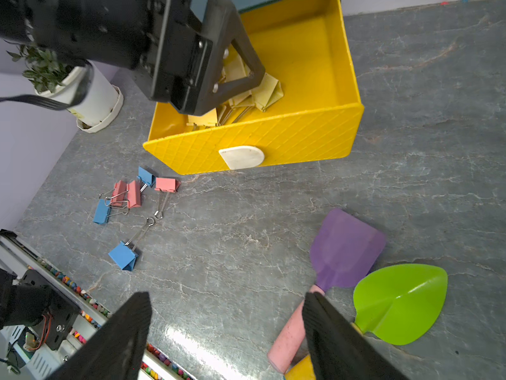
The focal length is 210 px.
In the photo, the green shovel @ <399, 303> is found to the right of the gripper.
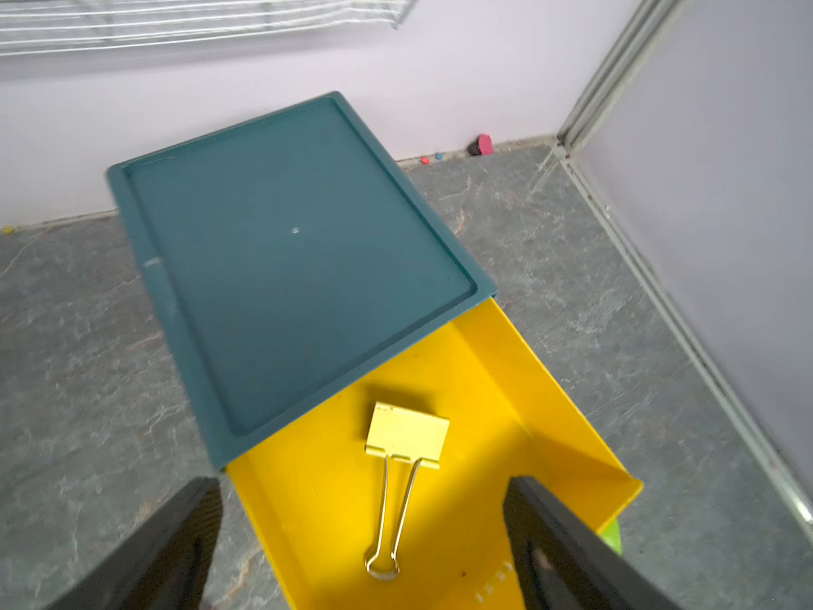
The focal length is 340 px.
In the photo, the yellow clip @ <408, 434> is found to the right of the gripper.
